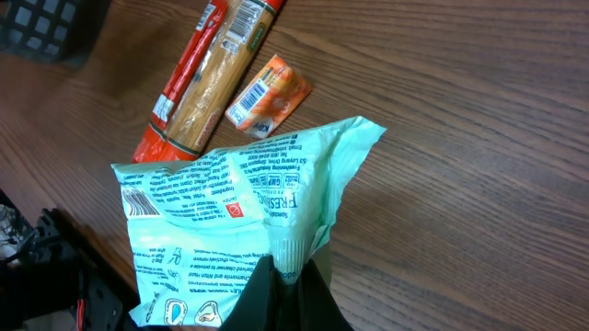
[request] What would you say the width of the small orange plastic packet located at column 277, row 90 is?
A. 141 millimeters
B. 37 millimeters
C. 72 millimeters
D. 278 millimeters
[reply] C. 72 millimeters
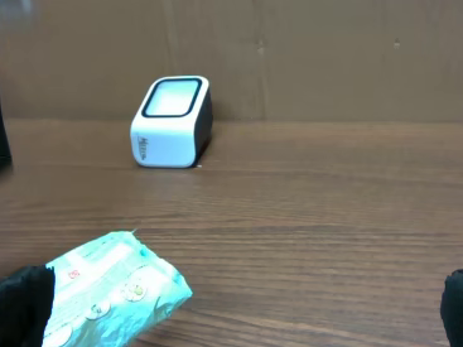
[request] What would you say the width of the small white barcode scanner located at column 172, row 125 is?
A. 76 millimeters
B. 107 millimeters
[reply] B. 107 millimeters
